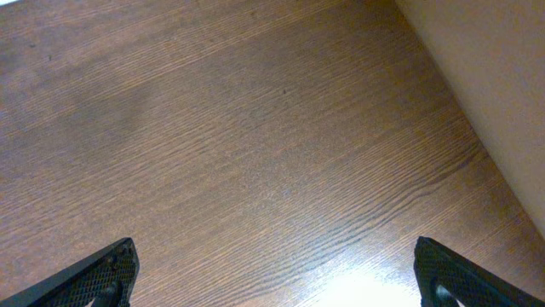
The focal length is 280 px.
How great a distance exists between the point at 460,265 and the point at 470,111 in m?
0.37

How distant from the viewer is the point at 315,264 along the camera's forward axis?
0.30 meters

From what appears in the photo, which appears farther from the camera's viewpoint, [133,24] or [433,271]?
[133,24]

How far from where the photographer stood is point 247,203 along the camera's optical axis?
305mm

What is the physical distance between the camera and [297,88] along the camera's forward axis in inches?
13.41

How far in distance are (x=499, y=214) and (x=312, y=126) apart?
261 mm

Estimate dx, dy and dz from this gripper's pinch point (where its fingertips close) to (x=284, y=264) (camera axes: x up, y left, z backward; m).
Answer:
(-0.086, -0.016, -0.202)

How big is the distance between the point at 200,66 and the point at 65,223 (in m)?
0.22

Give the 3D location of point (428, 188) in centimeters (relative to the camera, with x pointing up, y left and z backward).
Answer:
(-4.4, -19.5, -33.7)

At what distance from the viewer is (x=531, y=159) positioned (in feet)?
1.04

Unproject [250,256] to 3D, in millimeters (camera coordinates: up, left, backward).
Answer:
(-110, 21, -294)

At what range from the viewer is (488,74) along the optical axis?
32.0cm

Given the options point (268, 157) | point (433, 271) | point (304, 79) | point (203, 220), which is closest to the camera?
point (433, 271)

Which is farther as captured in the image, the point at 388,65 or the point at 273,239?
the point at 388,65

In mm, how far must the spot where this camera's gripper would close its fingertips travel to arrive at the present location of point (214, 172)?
221

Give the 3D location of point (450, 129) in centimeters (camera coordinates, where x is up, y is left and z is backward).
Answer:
(3.0, -23.6, -35.8)

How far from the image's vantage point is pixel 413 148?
345mm

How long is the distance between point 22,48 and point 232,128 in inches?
9.84

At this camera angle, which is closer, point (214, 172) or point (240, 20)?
point (214, 172)

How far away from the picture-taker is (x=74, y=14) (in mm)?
321

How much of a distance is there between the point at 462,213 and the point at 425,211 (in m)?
0.05

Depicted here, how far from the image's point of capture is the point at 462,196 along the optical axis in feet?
1.12

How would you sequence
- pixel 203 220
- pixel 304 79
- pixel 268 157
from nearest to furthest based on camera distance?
pixel 203 220, pixel 268 157, pixel 304 79

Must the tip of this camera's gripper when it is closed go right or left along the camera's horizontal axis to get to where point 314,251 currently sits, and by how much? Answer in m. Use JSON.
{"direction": "right", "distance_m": 0.049}

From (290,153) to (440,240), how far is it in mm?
206

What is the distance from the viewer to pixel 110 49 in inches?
12.55

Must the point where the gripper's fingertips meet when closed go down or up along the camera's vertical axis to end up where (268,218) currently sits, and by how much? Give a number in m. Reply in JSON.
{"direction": "down", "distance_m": 0.038}
